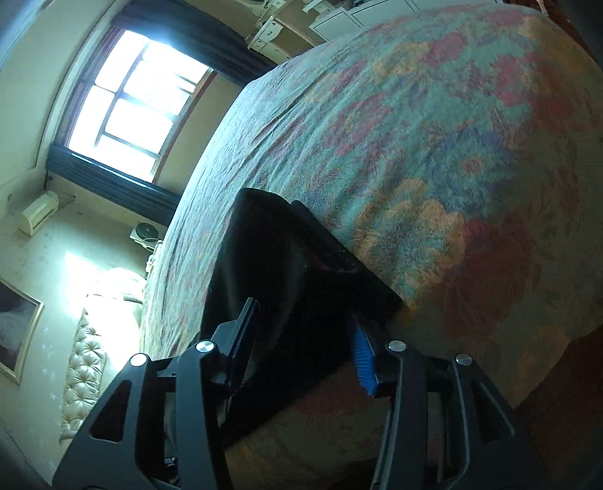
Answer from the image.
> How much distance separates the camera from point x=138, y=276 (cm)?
~188.5 cm
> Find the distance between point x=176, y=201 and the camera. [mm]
~2833 mm
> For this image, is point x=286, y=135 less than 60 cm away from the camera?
Yes
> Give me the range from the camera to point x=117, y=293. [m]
~1.574 m
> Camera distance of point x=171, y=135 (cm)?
~255.9 cm
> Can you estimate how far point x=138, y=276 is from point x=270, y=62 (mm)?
~3008 mm
